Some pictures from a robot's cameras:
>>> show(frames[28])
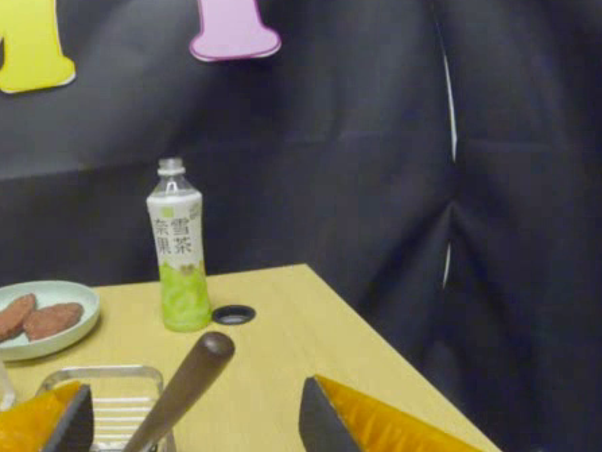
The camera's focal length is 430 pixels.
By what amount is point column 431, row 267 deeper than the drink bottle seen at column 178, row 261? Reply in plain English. Point column 431, row 267 sits 44.5 cm further back.
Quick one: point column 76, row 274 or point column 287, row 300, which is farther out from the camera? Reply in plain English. Point column 76, row 274, I'd say.
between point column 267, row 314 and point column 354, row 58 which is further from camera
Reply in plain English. I'd go with point column 354, row 58.
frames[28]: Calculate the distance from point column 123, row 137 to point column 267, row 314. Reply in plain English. They're about 42.0 cm apart.
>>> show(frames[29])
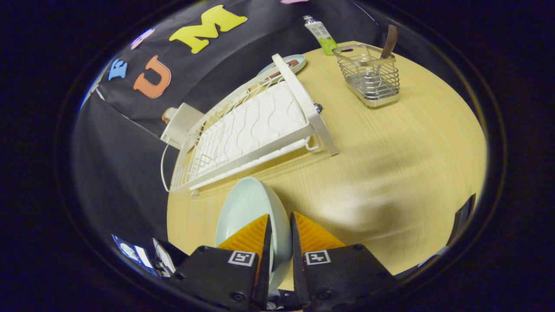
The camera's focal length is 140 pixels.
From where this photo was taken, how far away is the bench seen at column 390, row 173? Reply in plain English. Approximately 13.2 cm.
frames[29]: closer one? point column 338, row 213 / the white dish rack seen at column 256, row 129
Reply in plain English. It looks like point column 338, row 213 is nearer.
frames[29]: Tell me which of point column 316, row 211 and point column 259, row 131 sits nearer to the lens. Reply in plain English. Point column 316, row 211 is nearer.
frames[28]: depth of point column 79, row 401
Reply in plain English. Its depth is about 11.7 cm.
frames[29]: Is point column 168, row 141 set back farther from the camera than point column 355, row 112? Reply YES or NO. YES.
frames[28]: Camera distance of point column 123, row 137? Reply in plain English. Approximately 67.1 cm.
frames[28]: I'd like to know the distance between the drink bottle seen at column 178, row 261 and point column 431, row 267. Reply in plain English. Just about 60.5 cm.
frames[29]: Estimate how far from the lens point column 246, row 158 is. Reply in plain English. Maybe 18.3 cm.
